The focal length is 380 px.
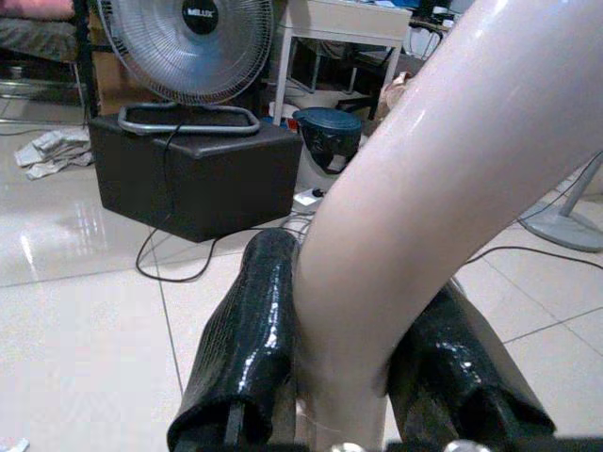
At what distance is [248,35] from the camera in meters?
0.94

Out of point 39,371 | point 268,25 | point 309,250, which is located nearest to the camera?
point 309,250

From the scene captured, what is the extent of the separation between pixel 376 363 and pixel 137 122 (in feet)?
3.33

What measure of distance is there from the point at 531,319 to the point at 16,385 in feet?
3.79

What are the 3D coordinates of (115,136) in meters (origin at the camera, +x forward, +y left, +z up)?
(0.956, 0.465, 0.209)

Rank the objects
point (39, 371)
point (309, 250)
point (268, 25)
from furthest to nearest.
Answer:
point (268, 25) → point (39, 371) → point (309, 250)

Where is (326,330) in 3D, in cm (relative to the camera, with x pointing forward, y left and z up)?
(6.4, -0.4, -1.9)

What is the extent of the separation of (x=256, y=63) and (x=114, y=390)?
2.646 feet

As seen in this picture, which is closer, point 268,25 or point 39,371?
point 39,371

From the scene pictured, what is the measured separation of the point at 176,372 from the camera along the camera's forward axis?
0.75m

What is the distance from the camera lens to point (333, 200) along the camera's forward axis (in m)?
0.06

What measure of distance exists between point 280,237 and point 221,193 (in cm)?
94.5

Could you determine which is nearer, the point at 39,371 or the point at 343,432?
the point at 343,432

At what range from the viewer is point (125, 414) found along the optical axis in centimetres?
66.8

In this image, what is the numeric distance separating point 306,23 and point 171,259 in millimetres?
812

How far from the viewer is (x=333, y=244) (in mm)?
57

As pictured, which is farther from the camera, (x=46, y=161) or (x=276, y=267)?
(x=46, y=161)

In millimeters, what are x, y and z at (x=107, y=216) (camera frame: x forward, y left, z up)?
(1080, 547, 9)

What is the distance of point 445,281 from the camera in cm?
6.3

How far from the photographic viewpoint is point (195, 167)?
0.92m

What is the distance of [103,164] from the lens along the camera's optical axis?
1019 millimetres

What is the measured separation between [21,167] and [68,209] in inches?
11.61

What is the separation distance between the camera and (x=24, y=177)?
3.826 ft
